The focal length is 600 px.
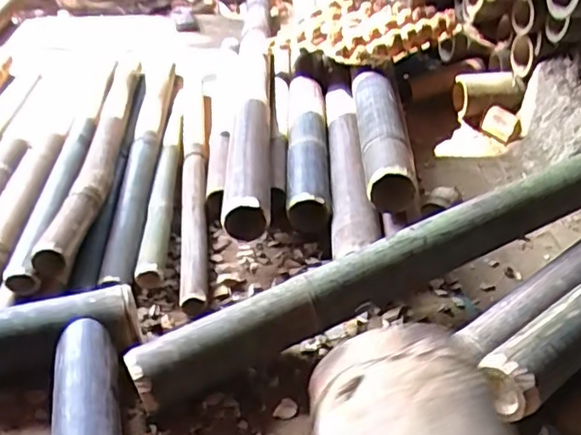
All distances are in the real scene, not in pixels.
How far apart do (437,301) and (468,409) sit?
23.81 inches

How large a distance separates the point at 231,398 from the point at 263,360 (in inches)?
2.09

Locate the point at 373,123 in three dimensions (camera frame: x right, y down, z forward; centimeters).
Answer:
(12.2, -13.8, 88.8)

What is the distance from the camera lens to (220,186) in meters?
0.864

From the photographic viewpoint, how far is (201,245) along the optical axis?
33.13 inches

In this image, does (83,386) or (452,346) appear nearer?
(452,346)

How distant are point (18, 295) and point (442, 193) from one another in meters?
0.588

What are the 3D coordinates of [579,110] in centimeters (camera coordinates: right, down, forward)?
(46.6, -17.2, 97.0)

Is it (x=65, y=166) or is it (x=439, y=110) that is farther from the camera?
(x=439, y=110)

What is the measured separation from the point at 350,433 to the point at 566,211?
68.8cm

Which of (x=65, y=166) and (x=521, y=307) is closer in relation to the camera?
(x=521, y=307)

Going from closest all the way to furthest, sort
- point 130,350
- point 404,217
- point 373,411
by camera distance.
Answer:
1. point 373,411
2. point 130,350
3. point 404,217

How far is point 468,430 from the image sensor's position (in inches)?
7.23

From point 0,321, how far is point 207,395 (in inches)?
9.40

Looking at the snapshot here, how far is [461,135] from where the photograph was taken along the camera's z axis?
112.1 cm

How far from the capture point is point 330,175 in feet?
3.021

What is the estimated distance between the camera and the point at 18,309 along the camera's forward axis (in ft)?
2.181

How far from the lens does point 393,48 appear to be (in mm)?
1058

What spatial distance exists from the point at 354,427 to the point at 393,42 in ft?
3.111

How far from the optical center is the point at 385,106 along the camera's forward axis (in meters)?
0.906

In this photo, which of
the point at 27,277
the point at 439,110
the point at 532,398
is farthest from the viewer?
the point at 439,110

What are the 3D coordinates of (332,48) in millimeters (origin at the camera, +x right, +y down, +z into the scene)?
(74, -300, 1067)

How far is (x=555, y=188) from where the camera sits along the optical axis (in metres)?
0.775
